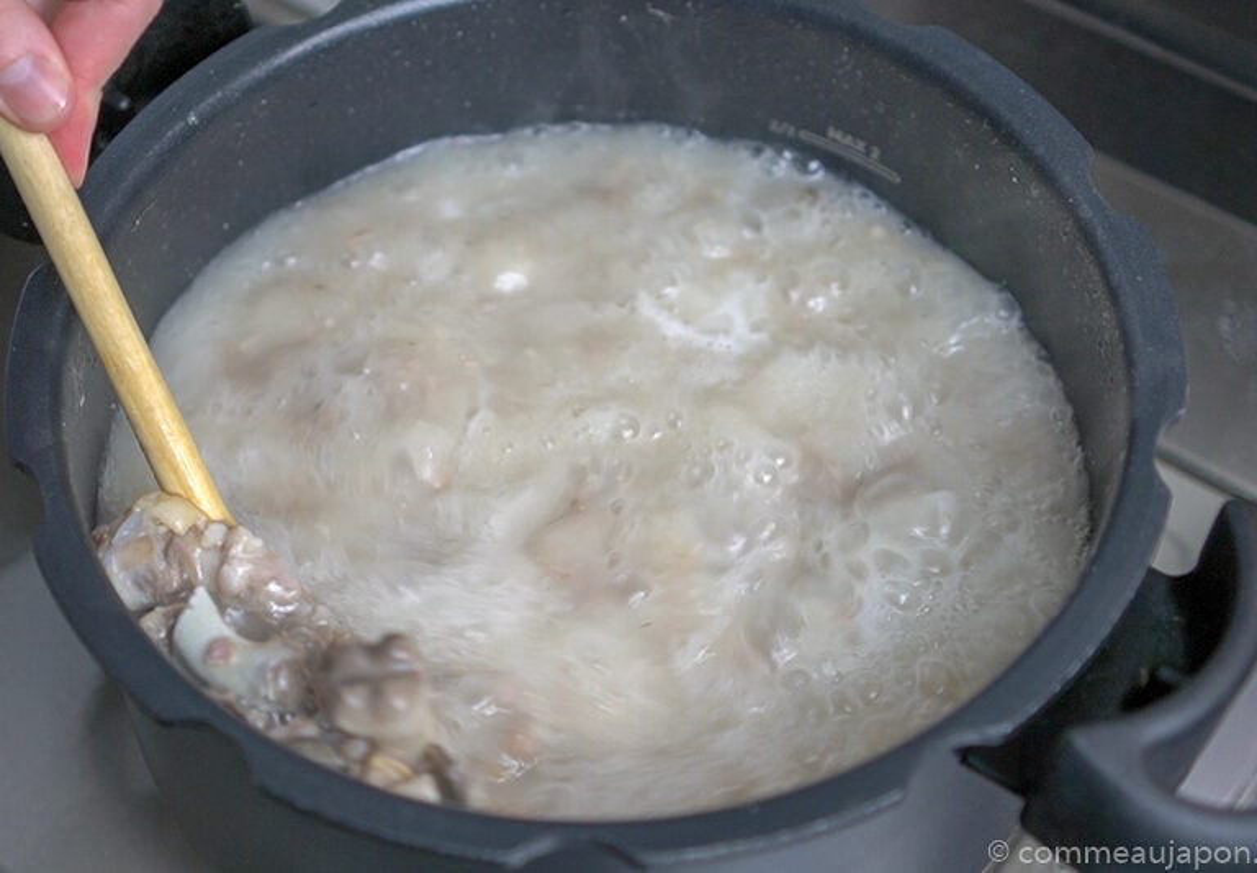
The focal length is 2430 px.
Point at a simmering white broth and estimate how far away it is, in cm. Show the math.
Pixel: (634, 454)
Opposite edges: (159, 331), (1076, 577)
Size in pixels = √((1076 - 159)² + (577 - 331)²) = 949 px
Actual size ≈ 21.0 cm
Distance from the camera = focal length · actual size / size in pixels = 2430 · 21.0 / 949 = 53.8 cm
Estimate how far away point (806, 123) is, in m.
0.59
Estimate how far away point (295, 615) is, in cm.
47.3
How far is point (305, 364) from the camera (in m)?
0.55
